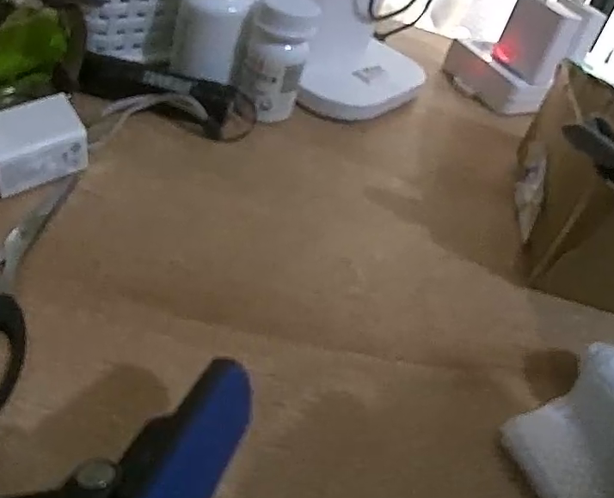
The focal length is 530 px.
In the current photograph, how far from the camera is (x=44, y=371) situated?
0.147 m

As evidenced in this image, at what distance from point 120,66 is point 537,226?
0.705ft

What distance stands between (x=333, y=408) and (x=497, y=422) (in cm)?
5.7

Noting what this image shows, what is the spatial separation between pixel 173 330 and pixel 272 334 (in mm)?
33

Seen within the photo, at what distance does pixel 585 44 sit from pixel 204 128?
1.039 ft

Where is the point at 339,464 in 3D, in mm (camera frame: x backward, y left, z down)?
(-148, -7, 64)

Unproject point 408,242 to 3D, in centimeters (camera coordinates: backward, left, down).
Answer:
(-22.3, -4.3, -0.3)

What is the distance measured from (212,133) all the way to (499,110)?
7.96 inches

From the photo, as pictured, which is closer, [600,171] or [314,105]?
[600,171]

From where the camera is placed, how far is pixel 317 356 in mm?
174

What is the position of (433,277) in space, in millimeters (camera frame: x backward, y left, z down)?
(-211, -52, 12)

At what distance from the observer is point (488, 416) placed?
16.7 centimetres

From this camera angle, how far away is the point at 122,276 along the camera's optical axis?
18.0 cm

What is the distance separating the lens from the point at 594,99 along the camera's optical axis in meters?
0.257

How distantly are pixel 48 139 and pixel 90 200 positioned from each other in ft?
0.099

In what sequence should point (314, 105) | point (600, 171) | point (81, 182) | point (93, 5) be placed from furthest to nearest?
point (314, 105)
point (93, 5)
point (81, 182)
point (600, 171)

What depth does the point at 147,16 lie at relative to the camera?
247 millimetres

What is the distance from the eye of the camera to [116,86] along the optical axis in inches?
9.44

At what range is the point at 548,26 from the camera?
0.980ft

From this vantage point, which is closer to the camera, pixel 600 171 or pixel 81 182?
pixel 600 171

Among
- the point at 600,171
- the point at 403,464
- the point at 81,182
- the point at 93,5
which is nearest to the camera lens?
the point at 403,464

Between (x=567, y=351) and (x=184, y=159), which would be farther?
(x=184, y=159)

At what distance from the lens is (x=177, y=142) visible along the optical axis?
0.237 m
